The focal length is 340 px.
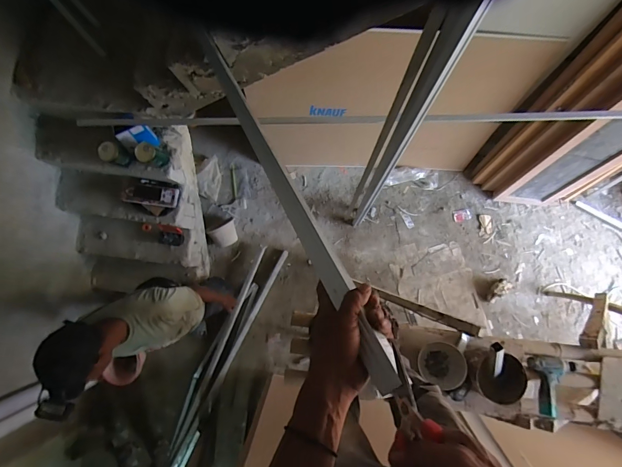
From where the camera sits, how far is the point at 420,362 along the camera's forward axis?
1232 millimetres

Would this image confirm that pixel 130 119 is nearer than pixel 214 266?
Yes

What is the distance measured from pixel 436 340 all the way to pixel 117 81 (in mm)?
1931

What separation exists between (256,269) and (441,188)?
1602mm

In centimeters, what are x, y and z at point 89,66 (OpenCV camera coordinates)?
(-111.3, -84.1, 171.9)

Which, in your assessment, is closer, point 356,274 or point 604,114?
point 604,114

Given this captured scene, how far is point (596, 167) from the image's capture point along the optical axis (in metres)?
2.187

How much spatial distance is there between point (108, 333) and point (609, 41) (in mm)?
2270

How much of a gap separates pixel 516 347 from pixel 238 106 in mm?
1308

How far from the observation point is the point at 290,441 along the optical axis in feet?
1.135

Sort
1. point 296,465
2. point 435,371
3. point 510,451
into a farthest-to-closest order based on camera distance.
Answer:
point 510,451
point 435,371
point 296,465

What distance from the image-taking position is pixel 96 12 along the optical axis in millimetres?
1580

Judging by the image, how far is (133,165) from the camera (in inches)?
72.25

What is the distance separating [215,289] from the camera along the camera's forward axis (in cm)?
224.7

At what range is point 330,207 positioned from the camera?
273.1 centimetres

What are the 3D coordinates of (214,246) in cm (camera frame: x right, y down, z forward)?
(-76.3, 10.5, 269.1)

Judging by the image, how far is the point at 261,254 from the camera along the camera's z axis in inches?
106.38

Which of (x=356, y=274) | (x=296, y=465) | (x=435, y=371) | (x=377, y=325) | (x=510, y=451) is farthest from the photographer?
(x=356, y=274)

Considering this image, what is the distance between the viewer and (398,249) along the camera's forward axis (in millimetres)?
2722

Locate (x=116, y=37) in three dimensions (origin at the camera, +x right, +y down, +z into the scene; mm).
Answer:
(-948, -953, 1661)

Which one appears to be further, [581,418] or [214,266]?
[214,266]

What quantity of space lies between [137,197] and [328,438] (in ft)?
6.320

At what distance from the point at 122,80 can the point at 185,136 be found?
395 mm
